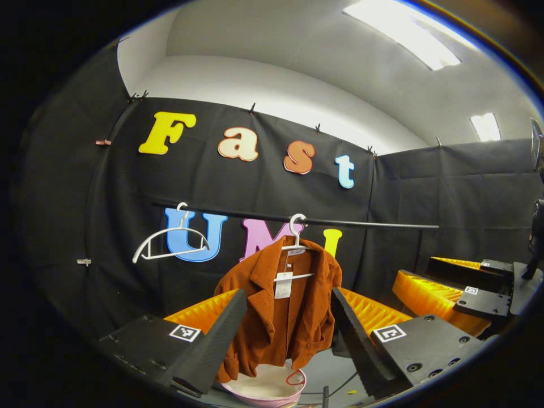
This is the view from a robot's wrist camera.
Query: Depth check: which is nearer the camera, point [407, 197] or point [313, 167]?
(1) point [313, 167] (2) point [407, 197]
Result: (2) point [407, 197]
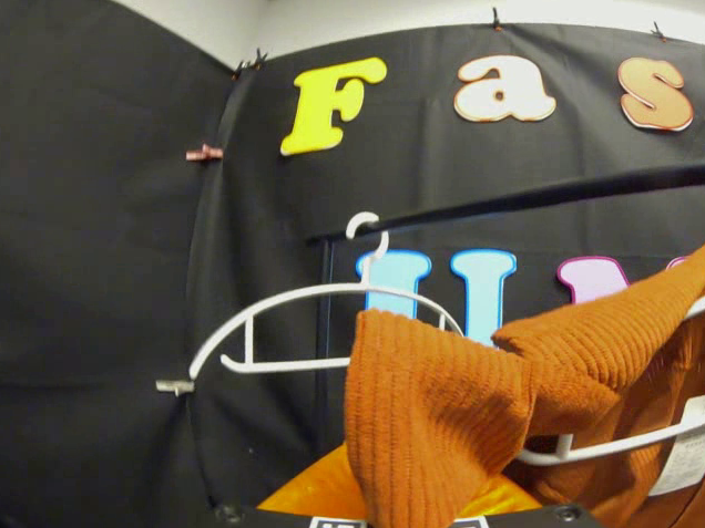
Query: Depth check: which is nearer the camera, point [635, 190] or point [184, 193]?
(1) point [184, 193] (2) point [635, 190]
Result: (2) point [635, 190]
